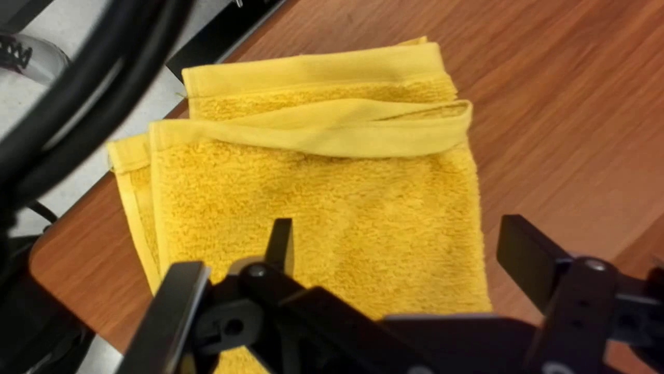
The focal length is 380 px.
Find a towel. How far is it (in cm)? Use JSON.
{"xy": [332, 207], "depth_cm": 19.9}
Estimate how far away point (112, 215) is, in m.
0.202
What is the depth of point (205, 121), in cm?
18.6
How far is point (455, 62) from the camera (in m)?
0.208
